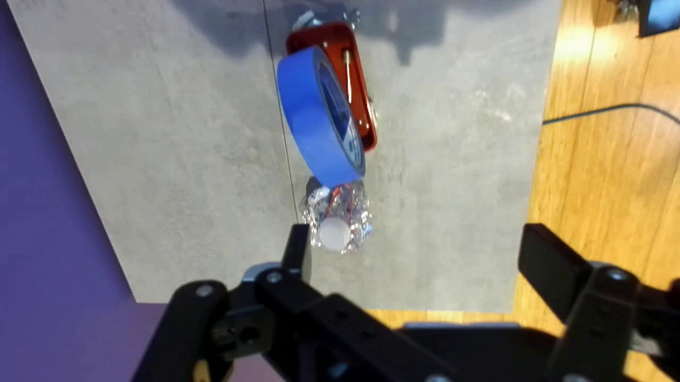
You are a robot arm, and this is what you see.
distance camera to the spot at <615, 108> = 105.0 cm
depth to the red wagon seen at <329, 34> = 30.1 cm
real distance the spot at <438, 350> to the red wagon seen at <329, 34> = 27.1 cm
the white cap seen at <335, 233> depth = 33.9 cm
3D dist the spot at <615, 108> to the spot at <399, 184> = 99.2 cm
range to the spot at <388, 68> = 32.1 cm
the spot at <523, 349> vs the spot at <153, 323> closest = The spot at <523, 349>
